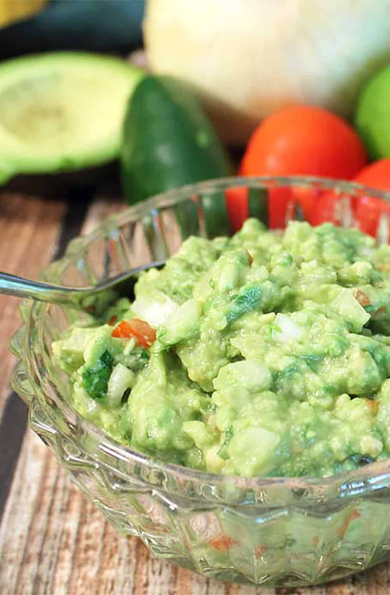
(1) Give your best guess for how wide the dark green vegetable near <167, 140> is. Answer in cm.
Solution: Best guess: 4.3 cm.
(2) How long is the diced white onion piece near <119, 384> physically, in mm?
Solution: It comes to about 13 mm.
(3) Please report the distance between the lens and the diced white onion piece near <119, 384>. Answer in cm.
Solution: Maybe 36.3 cm.
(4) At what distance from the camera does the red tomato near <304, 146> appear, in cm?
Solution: 50.8 cm from the camera.
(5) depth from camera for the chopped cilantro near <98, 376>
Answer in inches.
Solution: I'd estimate 14.3 in.
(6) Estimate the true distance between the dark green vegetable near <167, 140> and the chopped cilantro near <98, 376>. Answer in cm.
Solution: Around 18.8 cm, point to point.
